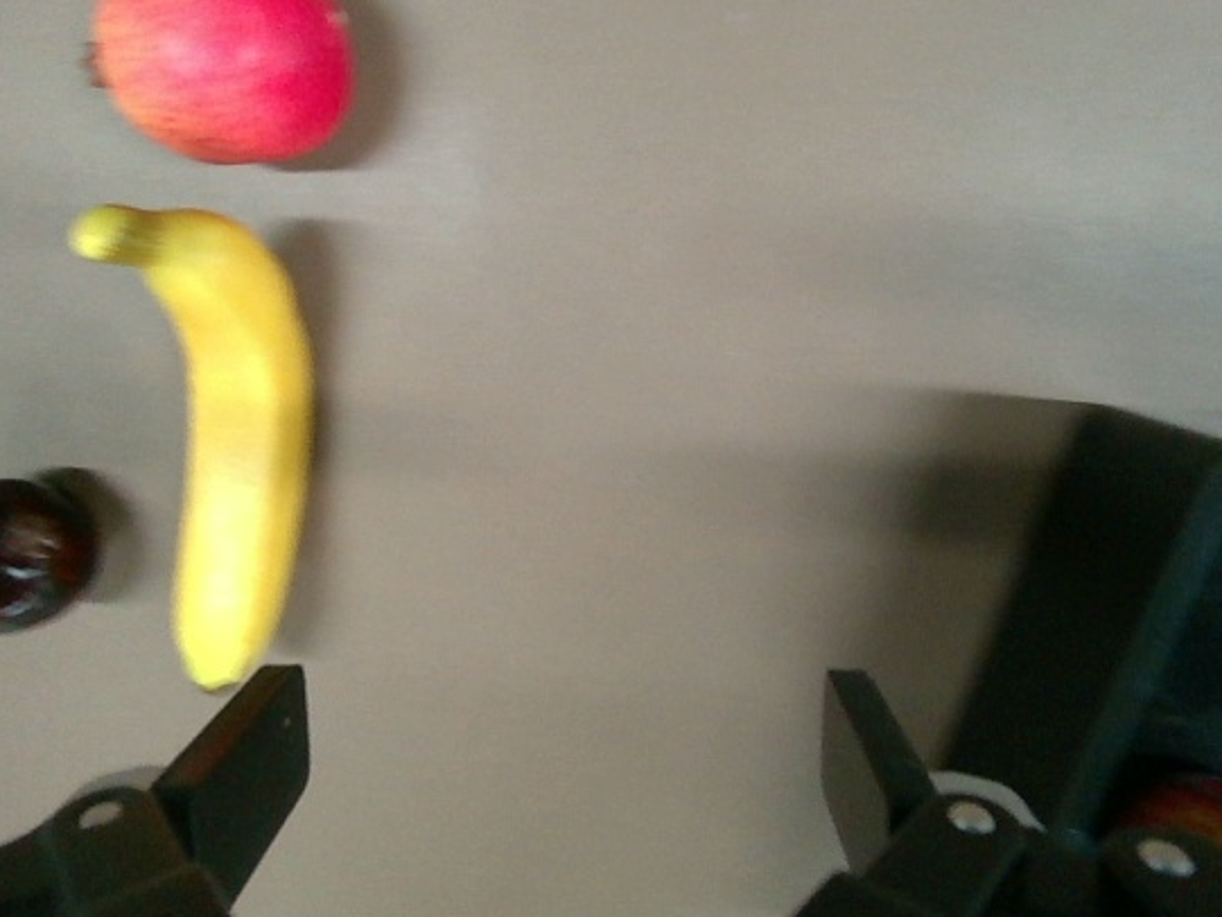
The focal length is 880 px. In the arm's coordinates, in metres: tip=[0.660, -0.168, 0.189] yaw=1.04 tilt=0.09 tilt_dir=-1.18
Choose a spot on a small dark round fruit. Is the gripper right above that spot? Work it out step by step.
Small dark round fruit: pixel (3, 556)
Spot straight below the gripper: (620, 462)
Offset right in the picture ≈ -0.230 m
Offset up in the picture ≈ -0.023 m
Picture right, in the arm's axes = (cos(yaw), sin(yaw)) = (cos(1.04), sin(1.04)) = (0.506, 0.862)
Picture up, in the arm's axes = (-sin(yaw), cos(yaw)) = (-0.862, 0.506)
Move = offset right * picture right + offset up * picture up = -0.230 * (0.506, 0.862) + (-0.023) * (-0.862, 0.506) = (-0.097, -0.210) m
New position = tip + move = (0.660, -0.168) + (-0.097, -0.210) = (0.563, -0.378) m
Length of the move = sqrt((-0.097)^2 + (-0.210)^2) = 0.231 m
Lined up (within 0.02 m)? 0.231 >= 0.02, so no
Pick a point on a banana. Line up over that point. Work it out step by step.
Banana: pixel (240, 446)
Spot straight below the gripper: (620, 462)
Offset right in the picture ≈ -0.140 m
Offset up in the picture ≈ 0.017 m
Picture right, in the arm's axes = (cos(yaw), sin(yaw)) = (cos(1.04), sin(1.04)) = (0.506, 0.862)
Picture up, in the arm's axes = (-sin(yaw), cos(yaw)) = (-0.862, 0.506)
Move = offset right * picture right + offset up * picture up = -0.140 * (0.506, 0.862) + 0.017 * (-0.862, 0.506) = (-0.085, -0.112) m
New position = tip + move = (0.660, -0.168) + (-0.085, -0.112) = (0.575, -0.280) m
Length of the move = sqrt((-0.085)^2 + (-0.112)^2) = 0.141 m
Lined up already (within 0.02 m)? 0.141 >= 0.02, so no
